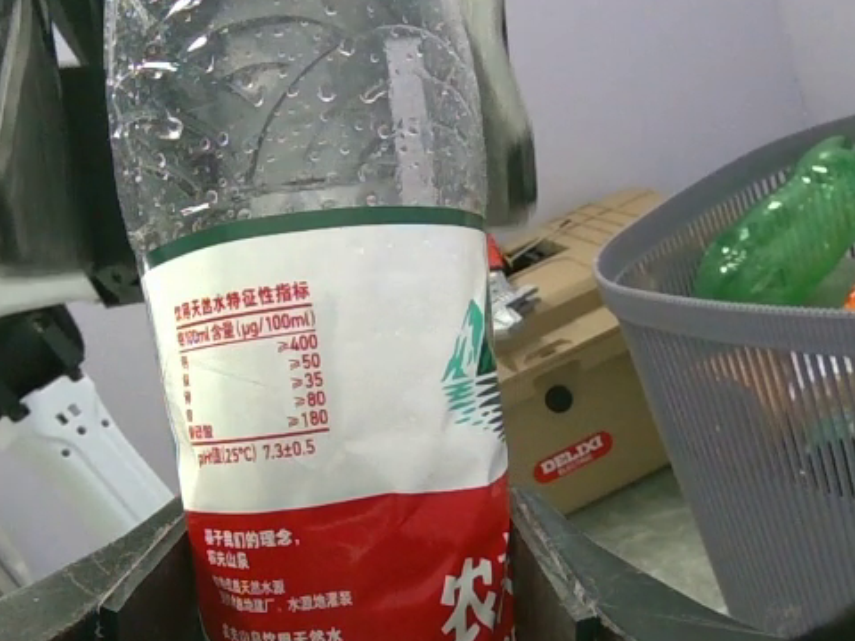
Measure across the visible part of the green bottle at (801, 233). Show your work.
True size ~ 5.8 cm
Endpoints: (766, 197), (836, 268)
Size in pixels = sqrt((836 - 766)**2 + (268 - 197)**2) = 100 px
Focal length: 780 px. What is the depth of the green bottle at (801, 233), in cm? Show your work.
Distance = focal length * true size / size in pixels = 780 * 5.8 / 100 = 45.2 cm
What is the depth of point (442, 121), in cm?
10.7
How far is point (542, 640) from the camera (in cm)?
10.2
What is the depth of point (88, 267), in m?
0.174
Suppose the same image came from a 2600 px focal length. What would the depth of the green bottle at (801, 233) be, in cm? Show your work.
Distance = focal length * true size / size in pixels = 2600 * 5.8 / 100 = 150.8 cm
